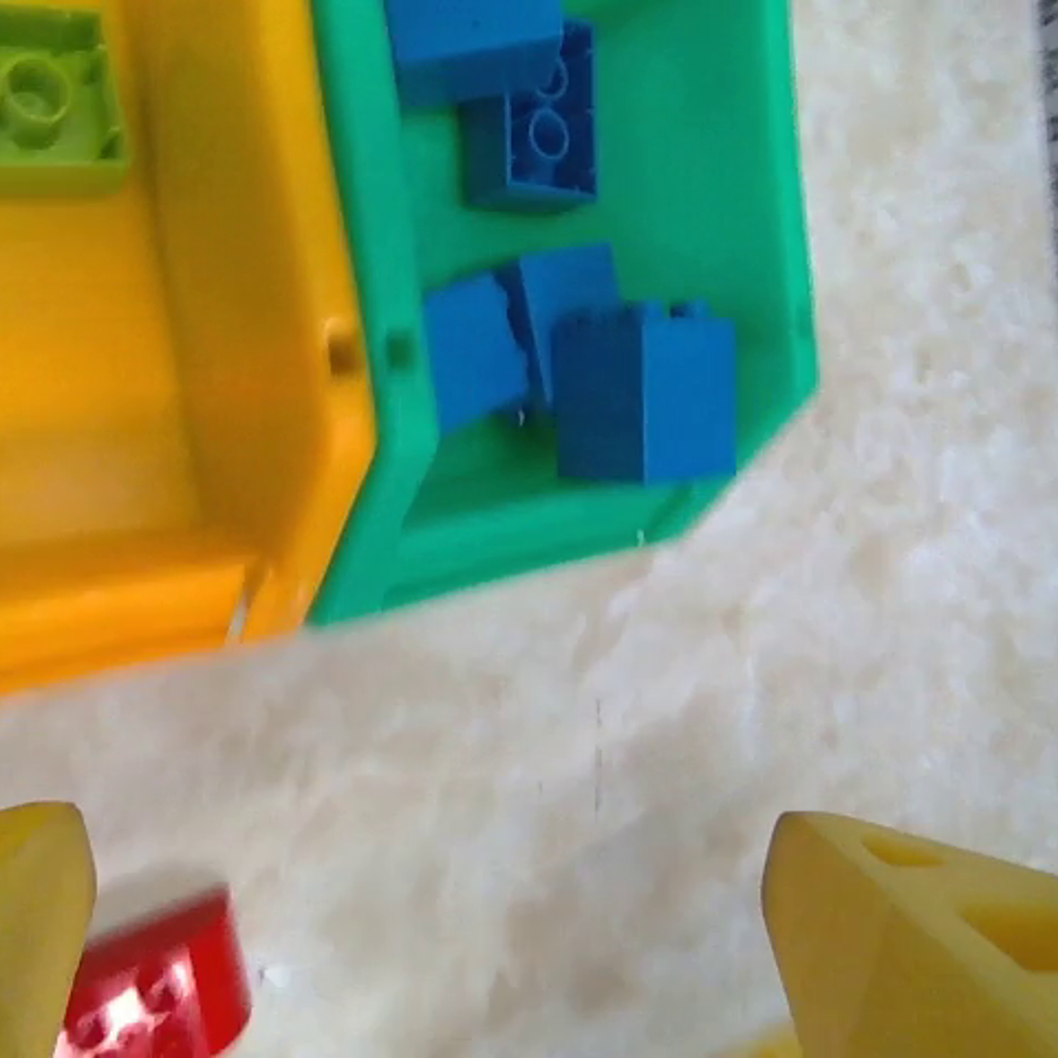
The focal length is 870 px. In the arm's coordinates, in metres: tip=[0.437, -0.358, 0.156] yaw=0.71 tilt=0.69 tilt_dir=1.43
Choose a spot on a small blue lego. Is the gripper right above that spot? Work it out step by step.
Small blue lego: at (552, 285)
Going straight down, the gripper lands at: (129, 667)
Gap right in the image: about 0.096 m
Gap up in the image: about 0.096 m
Image right, in the arm's axes = (cos(yaw), sin(yaw)) = (cos(0.71), sin(0.71)) = (0.758, 0.652)
Image up, in the arm's axes = (-sin(yaw), cos(yaw)) = (-0.652, 0.758)
Move = gap right * image right + gap up * image up = 0.096 * (0.758, 0.652) + 0.096 * (-0.652, 0.758) = (0.010, 0.135) m
New position = tip + move = (0.437, -0.358) + (0.010, 0.135) = (0.447, -0.223) m
Distance to move = sqrt(0.010^2 + 0.135^2) = 0.135 m
Lined up (within 0.02 m)? 0.135 >= 0.02, so no
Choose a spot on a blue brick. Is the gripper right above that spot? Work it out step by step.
Blue brick: at (477, 362)
Going straight down, the gripper lands at: (129, 667)
Gap right in the image: about 0.073 m
Gap up in the image: about 0.074 m
Image right, in the arm's axes = (cos(yaw), sin(yaw)) = (cos(0.71), sin(0.71)) = (0.758, 0.652)
Image up, in the arm's axes = (-sin(yaw), cos(yaw)) = (-0.652, 0.758)
Move = gap right * image right + gap up * image up = 0.073 * (0.758, 0.652) + 0.074 * (-0.652, 0.758) = (0.007, 0.104) m
New position = tip + move = (0.437, -0.358) + (0.007, 0.104) = (0.444, -0.254) m
Distance to move = sqrt(0.007^2 + 0.104^2) = 0.104 m
Lined up (within 0.02 m)? 0.104 >= 0.02, so no
